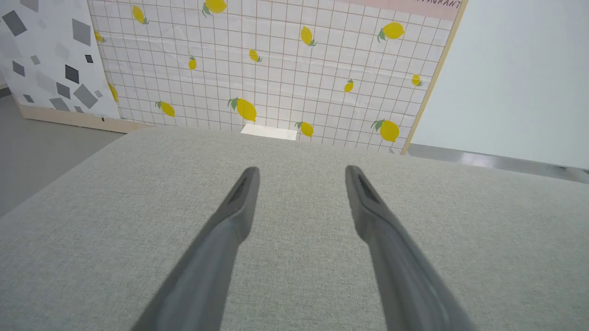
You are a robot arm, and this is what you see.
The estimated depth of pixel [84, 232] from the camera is 8.9 inches.
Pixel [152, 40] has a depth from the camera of 32.5 inches.
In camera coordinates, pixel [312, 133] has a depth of 38.4 inches.
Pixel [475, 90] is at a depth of 39.2 inches.
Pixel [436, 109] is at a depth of 41.6 inches.
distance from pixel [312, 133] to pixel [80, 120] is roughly 43.7 inches
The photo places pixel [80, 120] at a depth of 41.4 inches.
